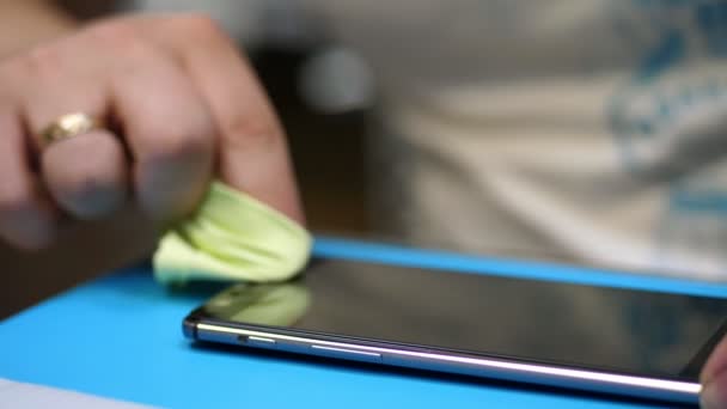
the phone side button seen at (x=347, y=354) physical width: 0.3cm
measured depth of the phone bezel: 32.1cm
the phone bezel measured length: 14.4cm
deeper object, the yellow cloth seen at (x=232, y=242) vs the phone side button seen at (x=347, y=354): The yellow cloth
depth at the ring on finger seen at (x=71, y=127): 36.5cm
